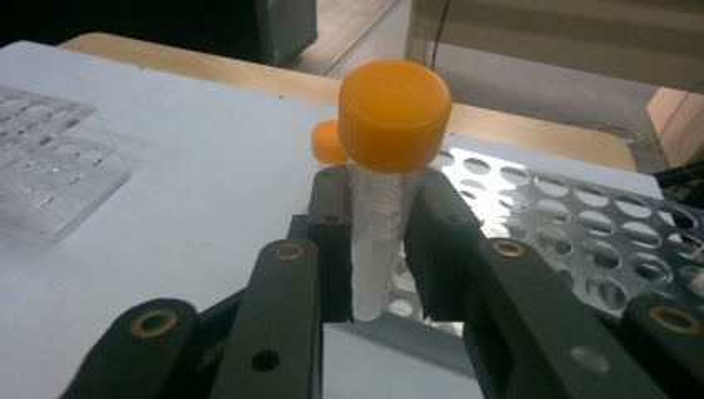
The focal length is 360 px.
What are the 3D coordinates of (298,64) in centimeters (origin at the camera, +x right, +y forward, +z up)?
(-28.9, 197.6, 75.1)

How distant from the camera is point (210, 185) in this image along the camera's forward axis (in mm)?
317

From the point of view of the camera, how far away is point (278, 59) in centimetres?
169.2

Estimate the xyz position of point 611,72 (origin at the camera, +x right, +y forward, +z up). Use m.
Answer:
(0.901, 1.233, 0.443)

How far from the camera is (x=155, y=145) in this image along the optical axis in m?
0.352

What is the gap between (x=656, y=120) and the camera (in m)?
1.677

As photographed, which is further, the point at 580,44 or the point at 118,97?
the point at 580,44

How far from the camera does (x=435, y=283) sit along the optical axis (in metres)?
0.080

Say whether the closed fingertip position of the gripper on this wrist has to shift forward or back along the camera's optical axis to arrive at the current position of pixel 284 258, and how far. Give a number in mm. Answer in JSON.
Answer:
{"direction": "back", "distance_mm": 41}

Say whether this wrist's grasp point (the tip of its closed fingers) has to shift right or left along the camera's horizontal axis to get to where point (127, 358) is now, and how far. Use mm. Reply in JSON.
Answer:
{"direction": "left", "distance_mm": 41}

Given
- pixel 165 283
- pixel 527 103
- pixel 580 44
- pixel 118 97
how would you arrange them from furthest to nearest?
pixel 527 103, pixel 580 44, pixel 118 97, pixel 165 283

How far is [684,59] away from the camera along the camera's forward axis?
1.123 metres

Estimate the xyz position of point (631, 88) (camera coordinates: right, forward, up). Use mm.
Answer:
(1531, 1946, 609)

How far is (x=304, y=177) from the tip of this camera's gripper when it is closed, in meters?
0.224

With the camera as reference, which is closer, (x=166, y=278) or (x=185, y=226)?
(x=166, y=278)

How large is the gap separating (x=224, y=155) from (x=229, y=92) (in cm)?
12.0

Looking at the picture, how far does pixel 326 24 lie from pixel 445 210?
2.620 m

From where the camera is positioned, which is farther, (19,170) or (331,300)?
(19,170)

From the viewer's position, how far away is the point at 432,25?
1363 mm

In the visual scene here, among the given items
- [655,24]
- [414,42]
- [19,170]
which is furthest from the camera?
[414,42]

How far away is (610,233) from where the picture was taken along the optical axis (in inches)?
7.78

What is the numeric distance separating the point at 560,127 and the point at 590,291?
1.078ft

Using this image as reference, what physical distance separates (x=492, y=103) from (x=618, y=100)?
27.74 inches

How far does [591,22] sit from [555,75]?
0.953m

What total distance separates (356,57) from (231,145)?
1.896 m

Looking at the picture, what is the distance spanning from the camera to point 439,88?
61 millimetres

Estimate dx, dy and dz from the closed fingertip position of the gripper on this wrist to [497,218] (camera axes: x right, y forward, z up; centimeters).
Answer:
(7.3, 8.9, -0.2)
